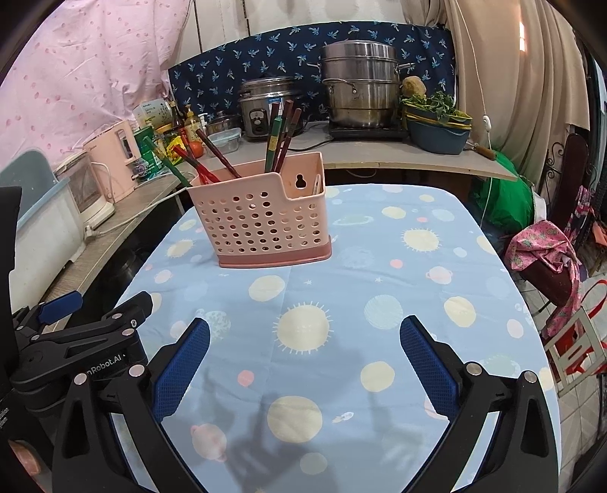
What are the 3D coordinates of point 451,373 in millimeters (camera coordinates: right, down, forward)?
(49, 40, 60)

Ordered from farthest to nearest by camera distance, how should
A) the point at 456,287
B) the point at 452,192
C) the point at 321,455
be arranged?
the point at 452,192 > the point at 456,287 > the point at 321,455

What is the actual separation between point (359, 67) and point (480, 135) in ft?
2.178

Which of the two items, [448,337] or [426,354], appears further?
[448,337]

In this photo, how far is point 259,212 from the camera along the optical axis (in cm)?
29.7

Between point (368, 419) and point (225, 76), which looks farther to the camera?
point (225, 76)

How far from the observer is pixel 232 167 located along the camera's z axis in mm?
316

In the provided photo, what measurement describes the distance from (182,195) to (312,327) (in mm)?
696

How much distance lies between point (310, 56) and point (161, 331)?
45.23 inches

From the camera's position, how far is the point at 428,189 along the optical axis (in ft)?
1.612

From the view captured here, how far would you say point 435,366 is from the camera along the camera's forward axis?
0.225 ft

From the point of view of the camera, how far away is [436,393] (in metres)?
0.064

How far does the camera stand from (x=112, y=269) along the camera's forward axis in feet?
1.626

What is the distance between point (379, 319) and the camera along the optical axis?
0.259 m

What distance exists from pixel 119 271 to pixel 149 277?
0.261 m

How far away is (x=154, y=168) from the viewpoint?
707 millimetres

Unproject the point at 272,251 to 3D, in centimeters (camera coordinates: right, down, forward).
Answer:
(-4.7, -0.5, 34.0)
